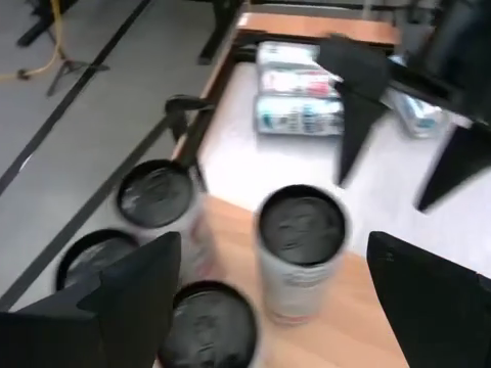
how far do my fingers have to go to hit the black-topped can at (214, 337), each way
Left 0.9 in, down 2.7 in, forward 1.2 in
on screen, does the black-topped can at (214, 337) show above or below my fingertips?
Below
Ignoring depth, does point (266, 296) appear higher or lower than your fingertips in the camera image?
Lower
